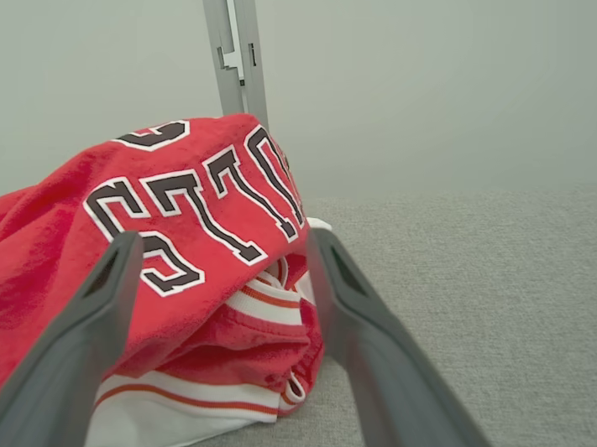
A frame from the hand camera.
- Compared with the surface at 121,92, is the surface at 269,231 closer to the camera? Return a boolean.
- True
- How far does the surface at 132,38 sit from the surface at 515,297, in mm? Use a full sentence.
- The direct distance between the surface at 515,297 and the surface at 132,38 works out to 659 millimetres.
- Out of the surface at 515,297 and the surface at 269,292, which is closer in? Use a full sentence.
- Of the surface at 515,297 and the surface at 269,292, the one in front from the camera's view is the surface at 269,292.
